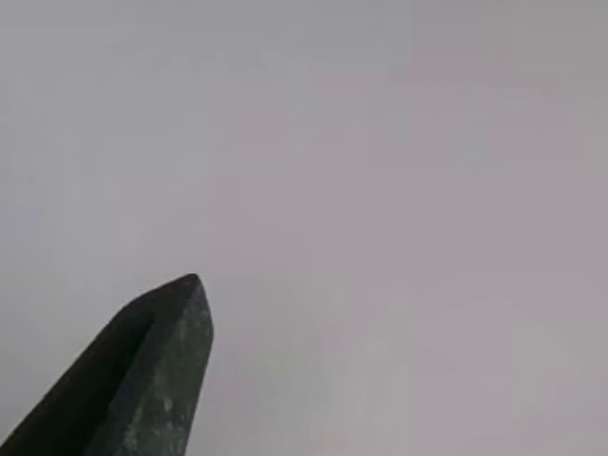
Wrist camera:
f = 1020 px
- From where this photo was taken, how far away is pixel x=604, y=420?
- Approximately 346mm.
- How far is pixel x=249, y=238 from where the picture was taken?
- Approximately 392mm.
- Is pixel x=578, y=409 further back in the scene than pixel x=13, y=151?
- No.
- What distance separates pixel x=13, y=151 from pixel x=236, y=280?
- Approximately 102mm.
